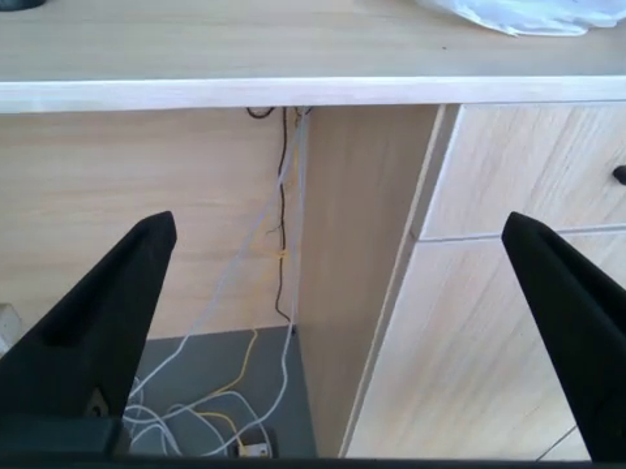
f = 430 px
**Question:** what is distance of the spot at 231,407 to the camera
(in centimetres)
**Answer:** 104.9

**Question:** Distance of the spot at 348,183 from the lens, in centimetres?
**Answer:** 55.7

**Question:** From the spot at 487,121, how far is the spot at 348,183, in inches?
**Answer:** 10.5

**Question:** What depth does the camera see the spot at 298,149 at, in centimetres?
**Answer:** 82.0

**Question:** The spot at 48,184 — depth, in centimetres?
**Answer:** 80.5

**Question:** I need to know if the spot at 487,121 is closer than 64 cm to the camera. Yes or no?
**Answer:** yes

